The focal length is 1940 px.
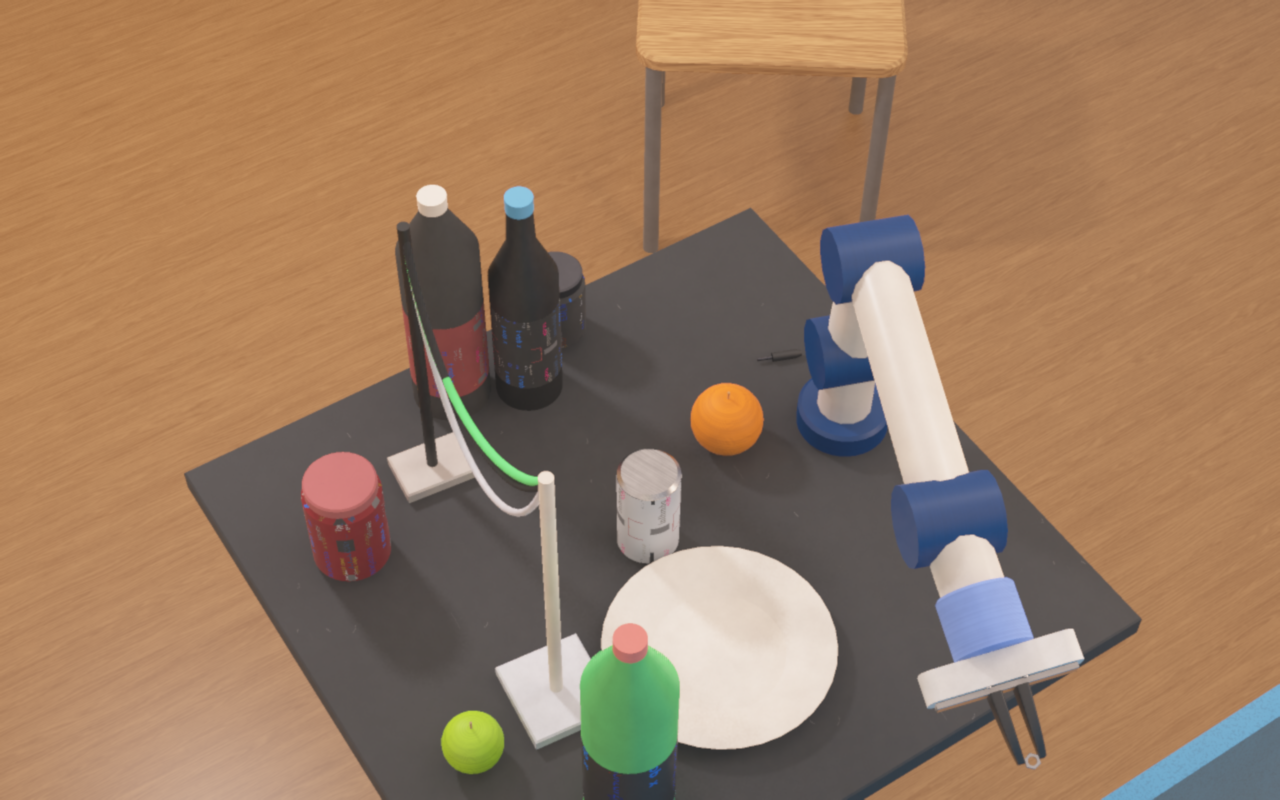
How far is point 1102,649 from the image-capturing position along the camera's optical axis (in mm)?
2018

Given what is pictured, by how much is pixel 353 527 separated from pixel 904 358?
22.76 inches

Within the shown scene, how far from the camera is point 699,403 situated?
2.118 meters

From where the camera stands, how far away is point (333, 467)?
1.977 meters

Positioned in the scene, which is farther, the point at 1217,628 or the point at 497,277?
the point at 1217,628

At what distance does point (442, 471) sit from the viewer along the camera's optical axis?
6.939 ft

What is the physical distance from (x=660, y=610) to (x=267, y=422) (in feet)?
4.562

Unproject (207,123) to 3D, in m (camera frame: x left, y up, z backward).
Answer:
(0.820, 0.524, -3.687)

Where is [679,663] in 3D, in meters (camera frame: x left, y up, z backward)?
(-0.040, -0.268, -1.978)

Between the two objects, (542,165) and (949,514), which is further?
(542,165)

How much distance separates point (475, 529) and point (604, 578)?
152 mm

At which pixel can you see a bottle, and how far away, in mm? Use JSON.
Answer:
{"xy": [449, 301], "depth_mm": 2026}

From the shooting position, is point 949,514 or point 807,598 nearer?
point 949,514

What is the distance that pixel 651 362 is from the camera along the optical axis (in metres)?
2.234

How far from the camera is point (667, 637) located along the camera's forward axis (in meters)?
1.997

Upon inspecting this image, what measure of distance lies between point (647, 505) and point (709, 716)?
0.220 meters

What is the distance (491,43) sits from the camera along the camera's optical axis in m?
3.838

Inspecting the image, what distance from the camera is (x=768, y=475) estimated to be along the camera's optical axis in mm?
2134
